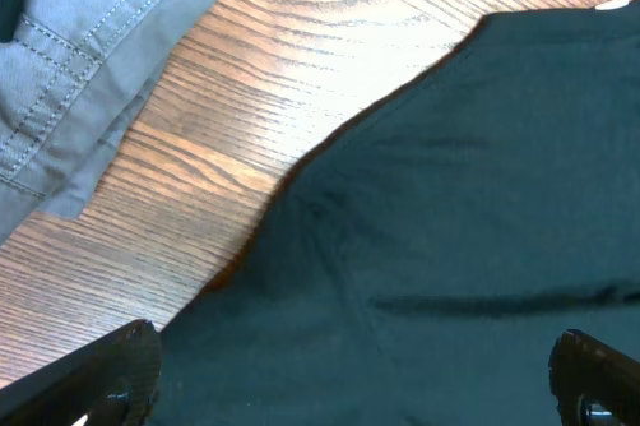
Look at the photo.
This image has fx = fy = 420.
- Vertical misalignment, gripper frame, to the grey garment at pixel column 49, row 92: how much and which way?
- 3.9 cm up.
- Along the gripper's pointing direction, how far is the fingertip plane from the grey garment at pixel column 49, row 92?
- 8.9 cm.
- Give me the side offset to the grey garment at pixel column 49, row 92, measured from the fingertips.
- 11.9 cm to the left.
- Is the black fabric at pixel column 530, row 204 right of the gripper or left of it?
- Right.
